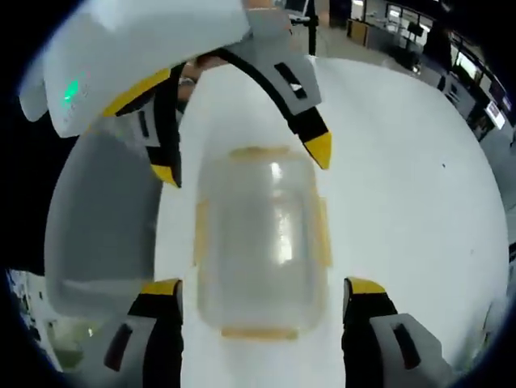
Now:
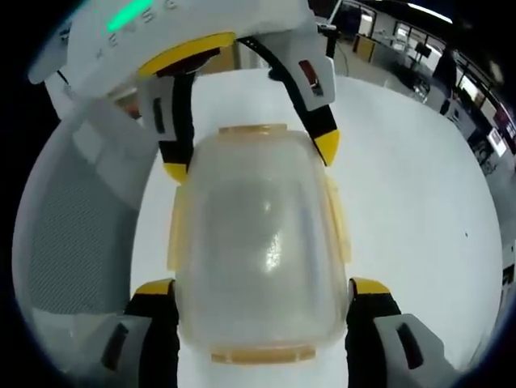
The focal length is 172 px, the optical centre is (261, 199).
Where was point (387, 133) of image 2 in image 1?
[352, 90]
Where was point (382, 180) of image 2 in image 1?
[343, 116]
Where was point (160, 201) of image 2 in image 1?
[187, 142]
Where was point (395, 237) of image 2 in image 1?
[357, 149]
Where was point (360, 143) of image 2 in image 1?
[326, 97]
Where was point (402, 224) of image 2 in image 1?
[363, 142]
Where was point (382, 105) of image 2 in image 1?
[353, 73]
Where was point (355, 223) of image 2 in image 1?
hidden
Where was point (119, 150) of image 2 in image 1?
hidden
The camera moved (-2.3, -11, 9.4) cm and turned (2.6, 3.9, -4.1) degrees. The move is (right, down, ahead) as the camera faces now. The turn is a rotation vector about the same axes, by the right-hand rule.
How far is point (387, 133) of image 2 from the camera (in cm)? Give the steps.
Same point in image 1: (352, 90)
Lens distortion: too large to triangulate
Estimated depth ≈ 25.2 cm
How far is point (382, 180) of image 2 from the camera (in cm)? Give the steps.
Same point in image 1: (343, 116)
Lens distortion: too large to triangulate
Estimated depth ≈ 20.3 cm
